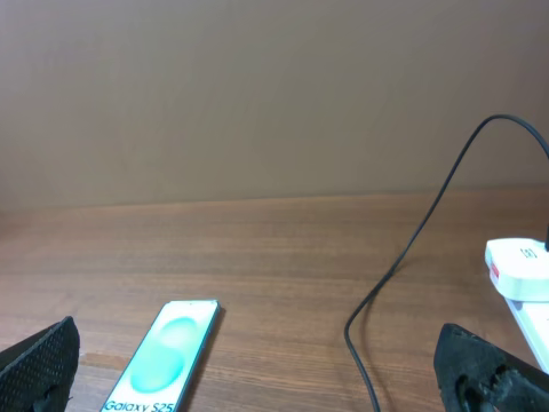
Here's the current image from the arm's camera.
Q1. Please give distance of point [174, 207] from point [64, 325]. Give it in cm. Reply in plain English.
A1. The distance is about 62.5 cm.

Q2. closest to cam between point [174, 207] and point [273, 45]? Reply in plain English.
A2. Point [273, 45] is nearer the lens.

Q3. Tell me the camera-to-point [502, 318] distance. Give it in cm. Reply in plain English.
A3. About 33.5 cm.

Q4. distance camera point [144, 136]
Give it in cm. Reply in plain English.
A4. 67.5 cm or so.

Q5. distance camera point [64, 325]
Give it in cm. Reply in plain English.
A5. Close to 8.7 cm.

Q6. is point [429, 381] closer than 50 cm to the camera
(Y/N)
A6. Y

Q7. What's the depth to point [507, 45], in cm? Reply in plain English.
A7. I'd estimate 49.0 cm.

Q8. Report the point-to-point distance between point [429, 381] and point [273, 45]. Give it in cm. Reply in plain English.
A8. Around 47.4 cm, point to point.

